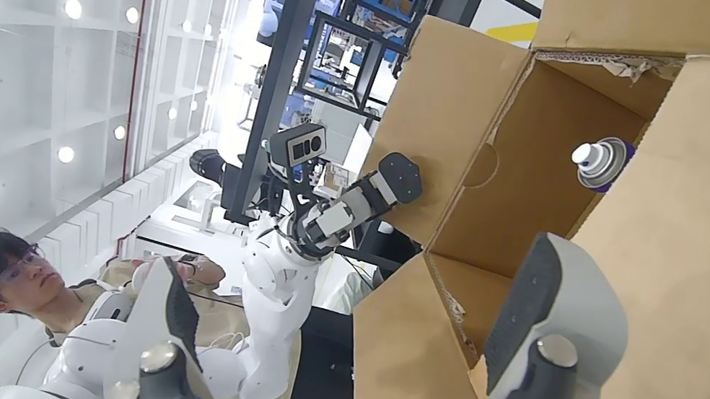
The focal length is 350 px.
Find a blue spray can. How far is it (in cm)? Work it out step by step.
Location: (600, 162)
Endpoints: (581, 183), (614, 137)
Size in the image = √((614 − 581)² + (183 − 137)²) = 57 px
Physical size ≈ 4.5 cm
Distance = focal length × physical size / size in the image = 350 × 4.5 / 57 = 27.6 cm
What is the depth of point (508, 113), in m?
0.346
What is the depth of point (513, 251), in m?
0.427
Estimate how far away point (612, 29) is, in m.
0.209
